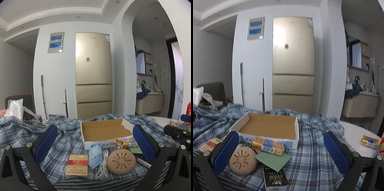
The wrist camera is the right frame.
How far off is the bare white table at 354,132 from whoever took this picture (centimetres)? 38.7
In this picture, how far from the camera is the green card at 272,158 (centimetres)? 21.7
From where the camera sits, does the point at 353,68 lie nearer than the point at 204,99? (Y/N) N
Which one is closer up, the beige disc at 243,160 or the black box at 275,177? black box
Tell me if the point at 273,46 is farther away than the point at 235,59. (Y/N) N
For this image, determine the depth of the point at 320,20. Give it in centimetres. 146.9
